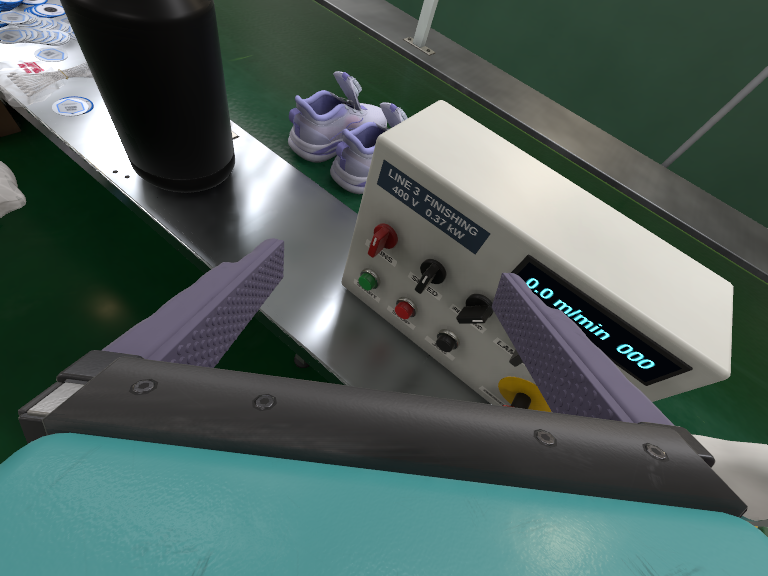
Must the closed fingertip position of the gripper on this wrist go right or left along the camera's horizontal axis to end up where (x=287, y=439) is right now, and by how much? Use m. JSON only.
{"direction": "left", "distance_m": 0.022}

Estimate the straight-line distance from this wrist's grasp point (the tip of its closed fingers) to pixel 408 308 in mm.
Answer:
221

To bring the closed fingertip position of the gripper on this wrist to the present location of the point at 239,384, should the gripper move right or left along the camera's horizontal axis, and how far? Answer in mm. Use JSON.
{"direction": "left", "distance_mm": 35}

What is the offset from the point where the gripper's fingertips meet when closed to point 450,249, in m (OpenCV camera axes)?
(0.061, -0.030, 0.132)

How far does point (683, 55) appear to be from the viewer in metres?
1.676

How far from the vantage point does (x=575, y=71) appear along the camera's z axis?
195.6cm

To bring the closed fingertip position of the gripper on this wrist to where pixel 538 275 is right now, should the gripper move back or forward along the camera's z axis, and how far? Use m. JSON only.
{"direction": "forward", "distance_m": 0.087}

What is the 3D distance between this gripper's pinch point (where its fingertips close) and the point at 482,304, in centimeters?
17.1

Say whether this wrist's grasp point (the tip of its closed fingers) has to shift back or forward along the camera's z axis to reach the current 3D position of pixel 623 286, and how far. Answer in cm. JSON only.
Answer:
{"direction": "forward", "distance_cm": 7.1}

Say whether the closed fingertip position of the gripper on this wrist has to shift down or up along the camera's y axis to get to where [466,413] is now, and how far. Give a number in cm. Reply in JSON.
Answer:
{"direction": "down", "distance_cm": 3.5}

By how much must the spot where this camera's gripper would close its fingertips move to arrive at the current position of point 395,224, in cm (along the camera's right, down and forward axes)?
(0.8, -5.9, 15.7)

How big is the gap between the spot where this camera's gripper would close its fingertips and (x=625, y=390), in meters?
0.128

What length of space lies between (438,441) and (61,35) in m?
1.000

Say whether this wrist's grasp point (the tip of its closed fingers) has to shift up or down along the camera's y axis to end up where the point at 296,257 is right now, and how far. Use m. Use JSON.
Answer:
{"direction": "up", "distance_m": 0.038}

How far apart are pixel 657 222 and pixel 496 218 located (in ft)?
2.570

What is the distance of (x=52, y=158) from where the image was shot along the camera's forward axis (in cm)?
140.5

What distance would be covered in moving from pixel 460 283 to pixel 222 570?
1.100ft

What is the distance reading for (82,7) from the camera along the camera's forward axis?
0.337m

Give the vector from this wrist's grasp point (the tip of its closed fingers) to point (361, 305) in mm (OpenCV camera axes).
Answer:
(-37, 33, 295)

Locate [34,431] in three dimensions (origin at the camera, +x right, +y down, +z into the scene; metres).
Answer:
(-0.073, 0.030, 0.073)
